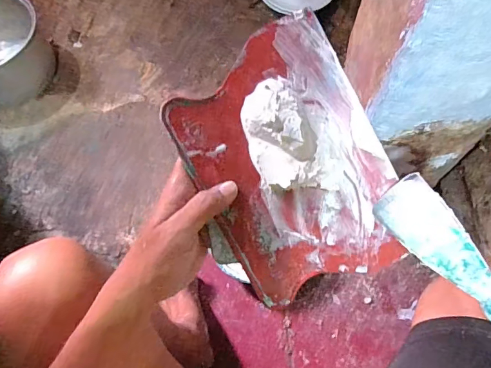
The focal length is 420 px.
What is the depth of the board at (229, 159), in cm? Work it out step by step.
Edges: (253, 34), (375, 272)
Real size ≈ 20.2 cm
Apparent size = √((375 − 253)² + (272 − 34)²) = 267 px
Distance = focal length × real size / apparent size = 420 × 20.2 / 267 = 31.8 cm
